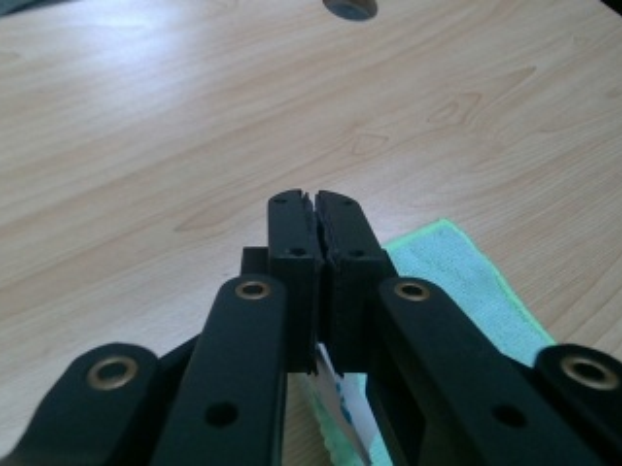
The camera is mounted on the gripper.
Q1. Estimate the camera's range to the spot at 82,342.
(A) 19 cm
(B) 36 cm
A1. (A) 19 cm

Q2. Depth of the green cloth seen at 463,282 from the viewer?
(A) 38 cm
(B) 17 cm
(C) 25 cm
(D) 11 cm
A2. (C) 25 cm

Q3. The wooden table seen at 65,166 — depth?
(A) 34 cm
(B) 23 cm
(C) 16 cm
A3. (B) 23 cm

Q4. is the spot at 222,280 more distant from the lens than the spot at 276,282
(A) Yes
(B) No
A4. (A) Yes

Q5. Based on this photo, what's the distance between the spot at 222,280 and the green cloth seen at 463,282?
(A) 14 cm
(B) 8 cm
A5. (A) 14 cm

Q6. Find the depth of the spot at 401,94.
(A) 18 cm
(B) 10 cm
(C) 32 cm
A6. (C) 32 cm

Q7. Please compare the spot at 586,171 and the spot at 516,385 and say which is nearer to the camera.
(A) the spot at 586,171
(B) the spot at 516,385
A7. (B) the spot at 516,385

